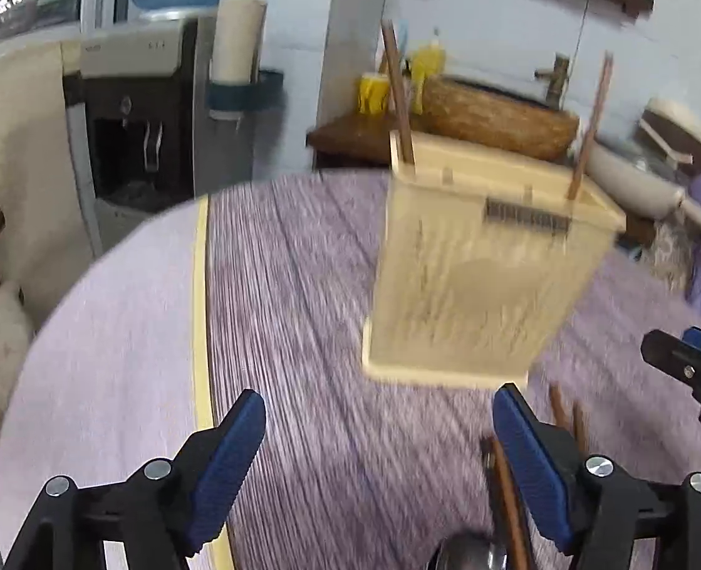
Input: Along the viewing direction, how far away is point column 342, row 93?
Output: The camera is 886 millimeters from point column 342, row 93.
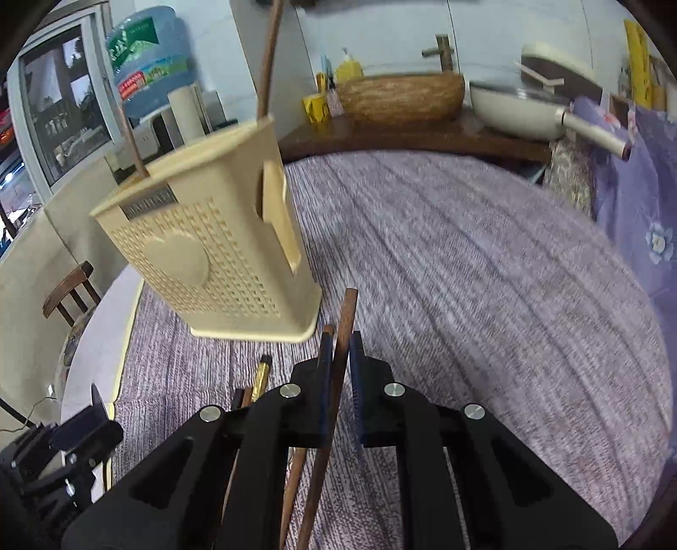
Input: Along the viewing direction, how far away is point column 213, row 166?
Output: The camera is 96 millimeters from point column 213, row 166.
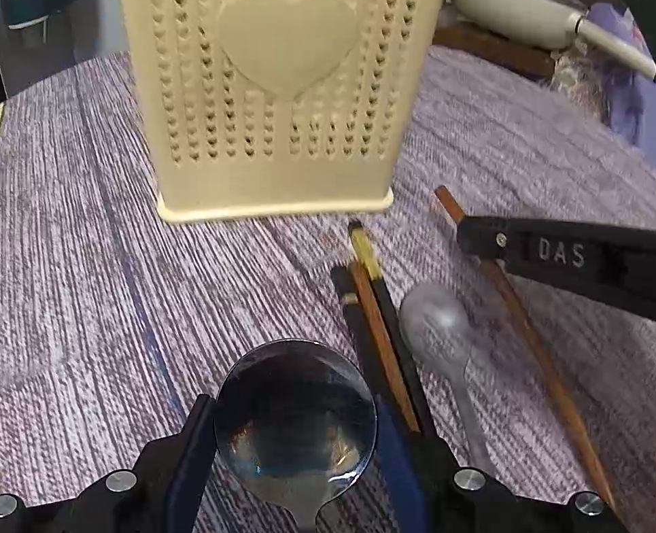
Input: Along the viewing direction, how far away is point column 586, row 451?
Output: The camera is 142 millimeters from point column 586, row 451.
